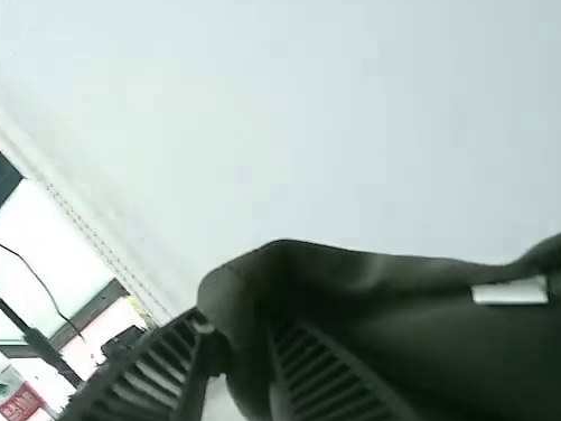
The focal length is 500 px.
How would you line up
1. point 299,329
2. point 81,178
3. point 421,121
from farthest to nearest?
1. point 81,178
2. point 421,121
3. point 299,329

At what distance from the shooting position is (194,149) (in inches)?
24.79

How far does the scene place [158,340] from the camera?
10.8cm

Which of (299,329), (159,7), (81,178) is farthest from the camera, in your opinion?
(81,178)

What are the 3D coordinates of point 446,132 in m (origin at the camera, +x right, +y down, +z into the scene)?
(0.176, -0.082, 0.544)

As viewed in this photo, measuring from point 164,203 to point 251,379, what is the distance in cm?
55.9

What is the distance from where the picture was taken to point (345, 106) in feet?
1.86

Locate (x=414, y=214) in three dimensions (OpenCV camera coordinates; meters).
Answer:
(0.151, 0.004, 0.571)

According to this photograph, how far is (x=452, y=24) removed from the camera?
0.52 meters

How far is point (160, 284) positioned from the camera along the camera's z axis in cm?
69.0

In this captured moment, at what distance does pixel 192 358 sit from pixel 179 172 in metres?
0.56

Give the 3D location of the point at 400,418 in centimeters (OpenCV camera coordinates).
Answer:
(2.0, 3.5, 8.6)

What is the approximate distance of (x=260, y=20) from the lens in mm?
572

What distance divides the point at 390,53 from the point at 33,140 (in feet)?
1.59

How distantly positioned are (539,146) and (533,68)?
7.6 cm

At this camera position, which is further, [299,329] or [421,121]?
[421,121]

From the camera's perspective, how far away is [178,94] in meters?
0.62

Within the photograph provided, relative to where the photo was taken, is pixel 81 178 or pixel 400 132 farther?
pixel 81 178

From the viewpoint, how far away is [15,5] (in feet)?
2.12

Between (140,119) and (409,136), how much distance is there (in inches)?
13.01

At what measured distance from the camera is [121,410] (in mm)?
88

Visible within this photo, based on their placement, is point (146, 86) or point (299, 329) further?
point (146, 86)

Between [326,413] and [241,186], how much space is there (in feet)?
1.78
